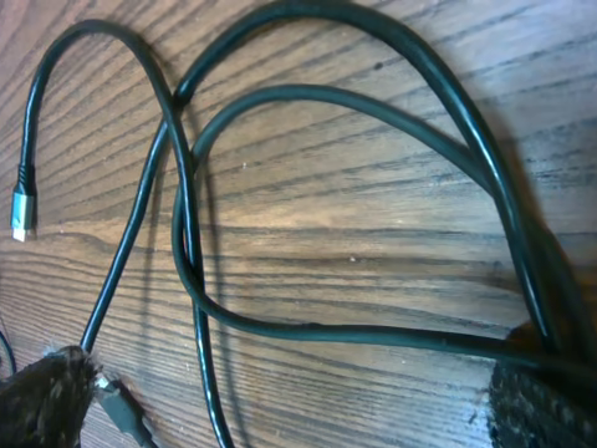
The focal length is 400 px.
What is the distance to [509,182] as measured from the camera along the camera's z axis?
0.279ft

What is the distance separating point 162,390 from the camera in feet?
0.602

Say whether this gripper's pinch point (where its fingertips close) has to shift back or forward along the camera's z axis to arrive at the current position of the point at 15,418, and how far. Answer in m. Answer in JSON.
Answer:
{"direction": "back", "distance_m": 0.028}

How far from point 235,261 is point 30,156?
0.149 m

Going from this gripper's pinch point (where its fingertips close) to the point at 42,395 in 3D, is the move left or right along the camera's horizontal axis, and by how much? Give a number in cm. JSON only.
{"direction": "left", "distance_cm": 4.7}

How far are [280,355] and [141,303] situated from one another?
0.256ft

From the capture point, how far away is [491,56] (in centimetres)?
8.7

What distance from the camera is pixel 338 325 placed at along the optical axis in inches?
4.78

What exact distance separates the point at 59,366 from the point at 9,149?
20.5 cm

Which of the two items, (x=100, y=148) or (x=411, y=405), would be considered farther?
(x=100, y=148)

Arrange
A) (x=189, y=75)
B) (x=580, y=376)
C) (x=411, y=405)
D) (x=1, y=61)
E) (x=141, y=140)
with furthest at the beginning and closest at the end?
(x=1, y=61), (x=141, y=140), (x=189, y=75), (x=411, y=405), (x=580, y=376)

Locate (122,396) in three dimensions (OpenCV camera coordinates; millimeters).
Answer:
(-87, 85, 198)

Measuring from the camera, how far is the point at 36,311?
249 mm

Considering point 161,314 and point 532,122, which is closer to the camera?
point 532,122

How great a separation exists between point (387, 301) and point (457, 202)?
3.3 centimetres

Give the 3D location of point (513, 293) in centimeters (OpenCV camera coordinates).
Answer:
(5.0, 1.6, 9.3)

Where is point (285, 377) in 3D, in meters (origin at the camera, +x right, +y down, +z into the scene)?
(-0.004, 0.053, 0.138)

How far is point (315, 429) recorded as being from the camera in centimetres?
13.5

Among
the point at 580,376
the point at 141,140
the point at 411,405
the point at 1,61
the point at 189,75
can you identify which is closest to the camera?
the point at 580,376

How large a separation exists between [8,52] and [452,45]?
0.754 ft

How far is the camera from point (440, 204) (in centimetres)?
9.8

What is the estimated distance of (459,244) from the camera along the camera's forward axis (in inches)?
3.85

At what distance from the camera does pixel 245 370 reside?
0.149 m

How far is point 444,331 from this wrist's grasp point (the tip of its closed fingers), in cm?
3.9

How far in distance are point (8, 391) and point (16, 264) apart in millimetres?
224

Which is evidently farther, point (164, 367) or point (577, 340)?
point (164, 367)

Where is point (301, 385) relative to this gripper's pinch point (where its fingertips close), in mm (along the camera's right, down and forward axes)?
(1, 19, 40)
